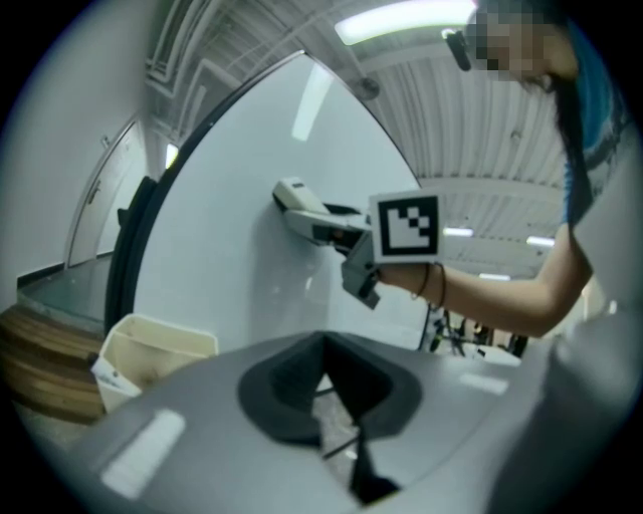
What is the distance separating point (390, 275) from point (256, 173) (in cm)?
25.5

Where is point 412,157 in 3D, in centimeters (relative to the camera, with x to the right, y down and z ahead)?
(120.5, -134.8, 164.8)

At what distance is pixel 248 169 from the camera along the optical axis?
0.205 meters

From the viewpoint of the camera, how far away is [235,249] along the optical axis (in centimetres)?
19.9

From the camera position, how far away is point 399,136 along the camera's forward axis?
1.422 m

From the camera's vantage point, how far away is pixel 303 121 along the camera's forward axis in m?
0.264

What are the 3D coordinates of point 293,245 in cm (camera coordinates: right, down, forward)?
(-5.0, -2.0, 25.7)

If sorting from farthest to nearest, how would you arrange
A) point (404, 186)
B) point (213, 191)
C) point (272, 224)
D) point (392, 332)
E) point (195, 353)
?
1. point (404, 186)
2. point (392, 332)
3. point (272, 224)
4. point (213, 191)
5. point (195, 353)

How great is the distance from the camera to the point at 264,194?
8.79 inches

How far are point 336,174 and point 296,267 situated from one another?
0.750 feet

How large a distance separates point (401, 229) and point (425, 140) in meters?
2.167

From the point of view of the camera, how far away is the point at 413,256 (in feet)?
0.452

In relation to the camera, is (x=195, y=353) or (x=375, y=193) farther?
(x=375, y=193)

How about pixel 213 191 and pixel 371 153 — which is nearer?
pixel 213 191

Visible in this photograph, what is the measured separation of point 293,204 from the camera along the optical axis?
0.677 ft

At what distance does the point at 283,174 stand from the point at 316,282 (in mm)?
207

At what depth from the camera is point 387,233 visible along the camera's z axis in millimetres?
143
